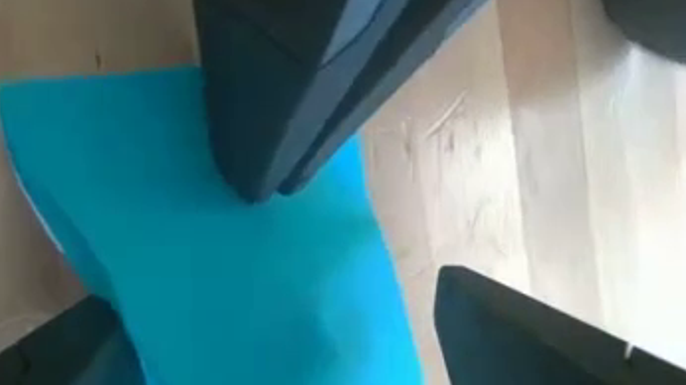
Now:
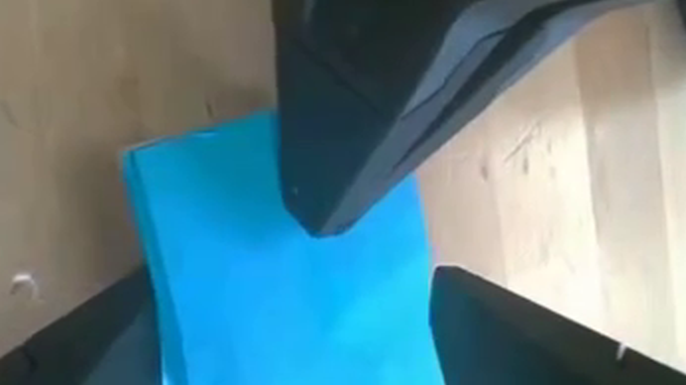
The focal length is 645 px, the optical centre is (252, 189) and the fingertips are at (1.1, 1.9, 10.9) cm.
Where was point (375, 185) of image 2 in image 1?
[306, 144]
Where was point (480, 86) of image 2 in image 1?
[425, 24]
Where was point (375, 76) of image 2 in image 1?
[289, 18]
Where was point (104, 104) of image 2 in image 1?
out of view
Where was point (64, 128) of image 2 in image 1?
out of view
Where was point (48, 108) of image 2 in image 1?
out of view
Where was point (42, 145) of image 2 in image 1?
out of view
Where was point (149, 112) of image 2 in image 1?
[27, 56]
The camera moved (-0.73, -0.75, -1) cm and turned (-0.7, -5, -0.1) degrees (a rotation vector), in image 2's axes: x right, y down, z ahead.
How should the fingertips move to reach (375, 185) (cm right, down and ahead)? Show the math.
Match in image 1: (306, 144)
Lens distortion: small
With the camera's turn undone = (306, 144) rotated by (0.7, 5, 0.1) degrees = (363, 136)
Shift in y = 136 − 185 = -49 px
Pixels from centre = 136 − 189 = -53 px
Depth = (focal length × move down − pixels from centre × move ahead) ÷ shift = (645 × (-0.75) − (-53) × (-1)) ÷ (-49) = (-483.75 − 53) ÷ (-49) = -536.75 ÷ (-49) = 11.0 cm
Right of the camera = (x − centre x) × depth ÷ focal length = (375 − 252) × 11.0 ÷ 645 = 2.1 cm
Down from the camera = (y − centre y) × depth ÷ focal length = (185 − 189) × 11.0 ÷ 645 = -0.1 cm
From the fingertips = (right, down, depth) − fingertips = (2.1, -0.1, 11.0) − (1.1, 1.9, 10.9) = (1.0, -2.0, 0.1) cm
Between the fingers? maybe
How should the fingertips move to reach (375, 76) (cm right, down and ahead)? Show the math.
Match in image 1: (289, 18)
Lens distortion: small
With the camera's turn undone = (289, 18) rotated by (0.7, 5, 0.1) degrees = (346, 8)
Shift in y = 8 − 76 = -68 px
Pixels from centre = 8 − 189 = -181 px
Depth = (focal length × move down − pixels from centre × move ahead) ÷ shift = (645 × (-0.75) − (-181) × (-1)) ÷ (-68) = (-483.75 − 181) ÷ (-68) = -664.75 ÷ (-68) = 9.8 cm
Right of the camera = (x − centre x) × depth ÷ focal length = (375 − 252) × 9.8 ÷ 645 = 1.9 cm
Down from the camera = (y − centre y) × depth ÷ focal length = (76 − 189) × 9.8 ÷ 645 = -1.7 cm
From the fingertips = (right, down, depth) − fingertips = (1.9, -1.7, 9.8) − (1.1, 1.9, 10.9) = (0.8, -3.6, -1.1) cm
Between the fingers? no
